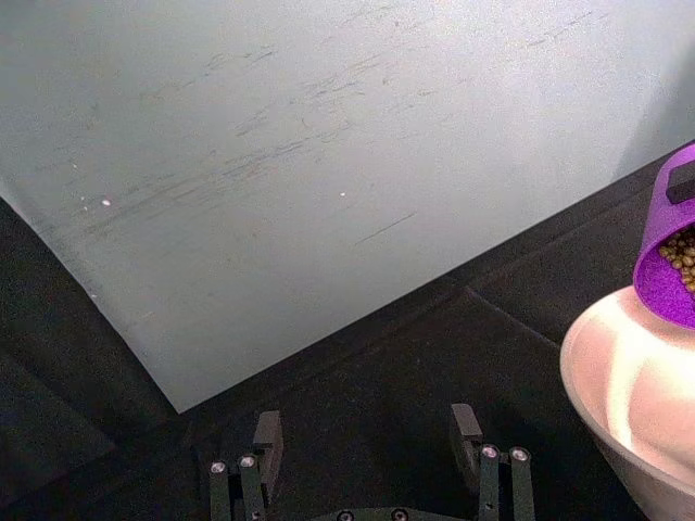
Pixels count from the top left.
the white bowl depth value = 235 mm.
